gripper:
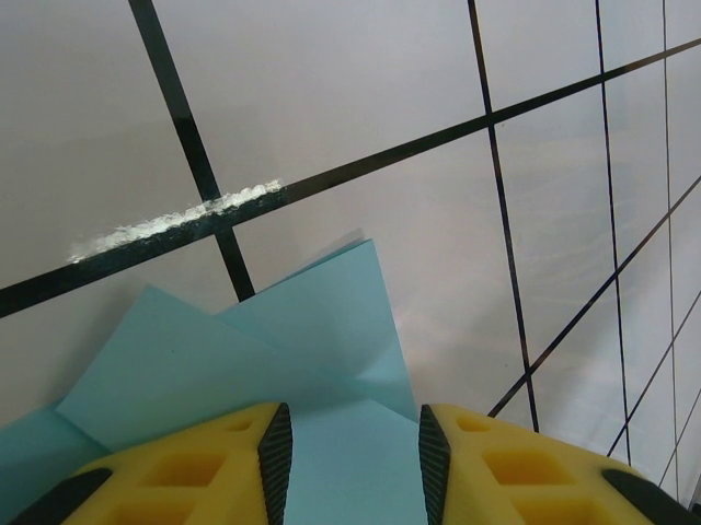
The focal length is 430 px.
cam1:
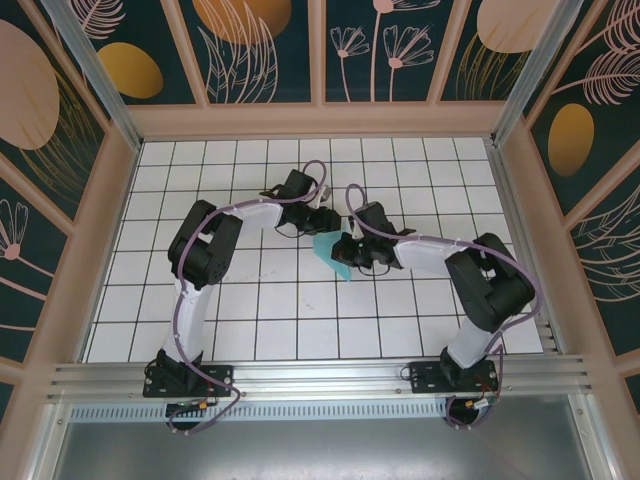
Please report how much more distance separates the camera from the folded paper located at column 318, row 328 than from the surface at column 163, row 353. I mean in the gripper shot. Around 23 mm deeper.
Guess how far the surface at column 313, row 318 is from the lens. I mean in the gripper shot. That's 101 mm.
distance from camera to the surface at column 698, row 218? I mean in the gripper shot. Around 343 mm.
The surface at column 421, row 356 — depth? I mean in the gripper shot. It's 128 mm away.
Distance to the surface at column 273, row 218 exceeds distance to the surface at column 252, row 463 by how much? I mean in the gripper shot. Around 27 mm, I think.
